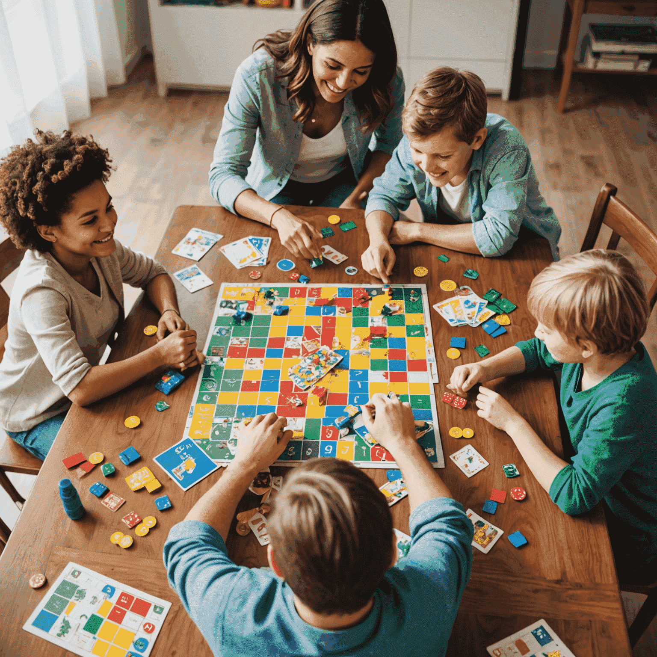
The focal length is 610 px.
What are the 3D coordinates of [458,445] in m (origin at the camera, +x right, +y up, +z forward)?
(0.27, -0.24, 1.24)

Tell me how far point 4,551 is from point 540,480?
994 mm

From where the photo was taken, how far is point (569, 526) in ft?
3.64

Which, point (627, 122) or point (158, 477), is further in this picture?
point (627, 122)

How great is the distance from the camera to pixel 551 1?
14.1 feet

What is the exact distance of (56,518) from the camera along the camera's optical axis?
1.14m

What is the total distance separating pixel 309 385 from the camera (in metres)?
1.36

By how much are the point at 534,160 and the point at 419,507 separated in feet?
10.5

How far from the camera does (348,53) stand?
5.68 ft

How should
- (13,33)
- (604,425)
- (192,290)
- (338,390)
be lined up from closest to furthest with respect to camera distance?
(604,425) < (338,390) < (192,290) < (13,33)

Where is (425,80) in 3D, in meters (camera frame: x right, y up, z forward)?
(0.25, 0.64, 1.56)

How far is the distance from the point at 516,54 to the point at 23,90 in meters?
3.11

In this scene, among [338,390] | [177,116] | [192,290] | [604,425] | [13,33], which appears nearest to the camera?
[604,425]

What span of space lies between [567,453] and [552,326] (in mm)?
454

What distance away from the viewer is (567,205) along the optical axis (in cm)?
338

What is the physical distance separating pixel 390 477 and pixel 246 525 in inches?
11.4

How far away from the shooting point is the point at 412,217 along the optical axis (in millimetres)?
3361

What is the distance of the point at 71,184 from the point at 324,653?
116 cm

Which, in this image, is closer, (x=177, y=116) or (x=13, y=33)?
(x=13, y=33)

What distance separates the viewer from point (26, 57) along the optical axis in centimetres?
360

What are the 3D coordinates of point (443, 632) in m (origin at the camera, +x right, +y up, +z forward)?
(0.17, -0.44, 0.88)

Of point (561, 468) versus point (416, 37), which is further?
point (416, 37)

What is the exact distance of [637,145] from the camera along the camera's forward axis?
385 cm
